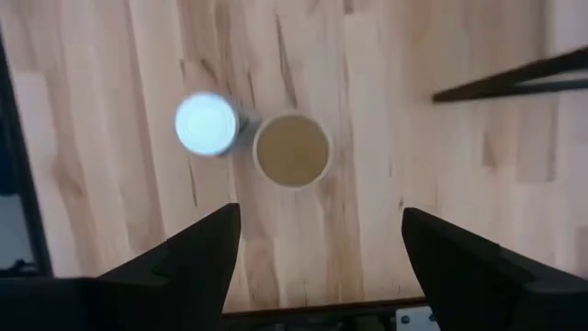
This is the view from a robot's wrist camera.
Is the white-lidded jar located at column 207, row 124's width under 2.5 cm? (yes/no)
no
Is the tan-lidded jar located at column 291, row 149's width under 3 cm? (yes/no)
no
